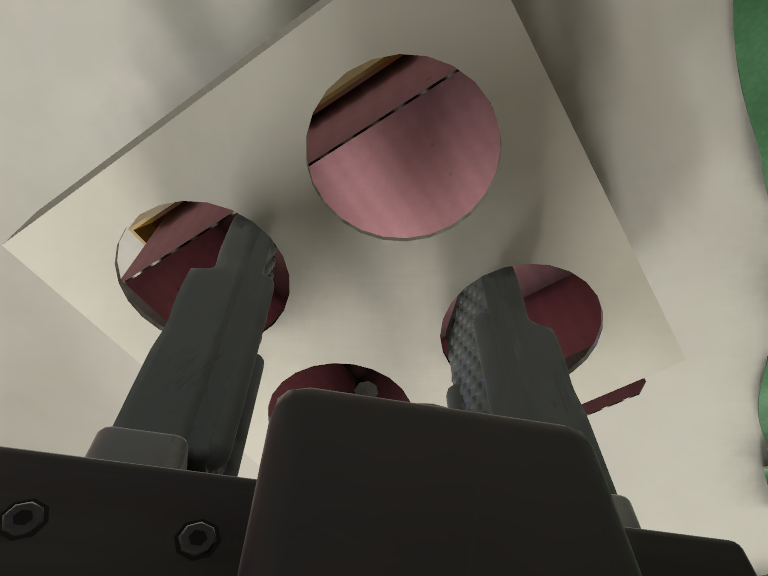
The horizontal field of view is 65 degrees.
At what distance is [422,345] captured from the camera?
0.506 ft

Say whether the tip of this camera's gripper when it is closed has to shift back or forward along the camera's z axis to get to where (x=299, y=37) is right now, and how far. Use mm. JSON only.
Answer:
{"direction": "back", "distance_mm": 46}

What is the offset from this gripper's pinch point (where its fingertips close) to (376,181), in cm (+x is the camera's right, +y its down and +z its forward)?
(0.1, -4.0, 8.5)

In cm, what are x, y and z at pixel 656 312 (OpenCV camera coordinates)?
(6.7, 0.6, 14.8)

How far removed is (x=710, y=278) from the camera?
0.27 m

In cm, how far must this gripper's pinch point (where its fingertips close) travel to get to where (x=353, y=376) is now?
15.1

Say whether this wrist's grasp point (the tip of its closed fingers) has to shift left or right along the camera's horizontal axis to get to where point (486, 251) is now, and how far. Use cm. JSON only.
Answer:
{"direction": "right", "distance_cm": 2.8}

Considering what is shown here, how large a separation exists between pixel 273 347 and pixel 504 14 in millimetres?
94

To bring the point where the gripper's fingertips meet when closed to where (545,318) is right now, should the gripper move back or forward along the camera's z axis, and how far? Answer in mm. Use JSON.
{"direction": "forward", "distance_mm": 99}

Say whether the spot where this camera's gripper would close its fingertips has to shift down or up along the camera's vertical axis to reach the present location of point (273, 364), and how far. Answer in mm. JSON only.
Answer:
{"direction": "down", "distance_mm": 23}

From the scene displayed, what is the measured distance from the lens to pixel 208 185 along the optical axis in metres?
0.13

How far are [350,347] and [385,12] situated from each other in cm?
8.0

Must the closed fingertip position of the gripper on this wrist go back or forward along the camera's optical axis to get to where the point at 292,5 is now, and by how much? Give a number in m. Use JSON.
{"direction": "forward", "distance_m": 0.051}

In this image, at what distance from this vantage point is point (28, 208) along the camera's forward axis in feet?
0.83

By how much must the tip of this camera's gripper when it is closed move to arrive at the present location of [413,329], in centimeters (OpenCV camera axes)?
(1.2, 1.3, -0.7)

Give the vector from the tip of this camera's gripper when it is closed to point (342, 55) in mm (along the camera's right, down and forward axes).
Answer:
(-4, -41, -44)

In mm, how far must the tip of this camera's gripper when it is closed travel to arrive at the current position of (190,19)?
124

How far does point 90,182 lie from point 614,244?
117 mm

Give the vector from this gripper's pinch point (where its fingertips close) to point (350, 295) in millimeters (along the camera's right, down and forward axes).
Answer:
(-4, 5, -13)

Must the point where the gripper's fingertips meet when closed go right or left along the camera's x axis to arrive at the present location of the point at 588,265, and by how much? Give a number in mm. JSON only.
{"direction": "right", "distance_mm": 52}
